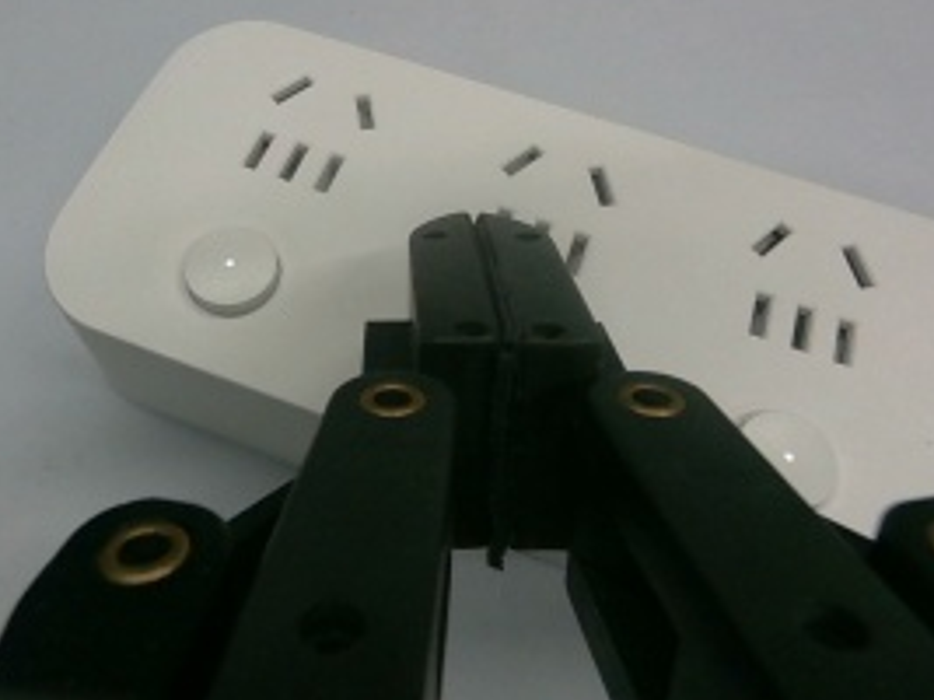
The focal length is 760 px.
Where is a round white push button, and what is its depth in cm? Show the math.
Pixel: (232, 260)
Edge pixels: (183, 271), (278, 271)
Apparent size = 278 - 183 = 95 px
Real size ≈ 1.5 cm
Distance from the camera = focal length · real size / apparent size = 760 · 1.5 / 95 = 12.0 cm
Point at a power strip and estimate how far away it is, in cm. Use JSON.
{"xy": [928, 362], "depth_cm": 11.7}
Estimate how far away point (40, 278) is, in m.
0.153
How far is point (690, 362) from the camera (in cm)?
11.6
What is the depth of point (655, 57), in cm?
18.5
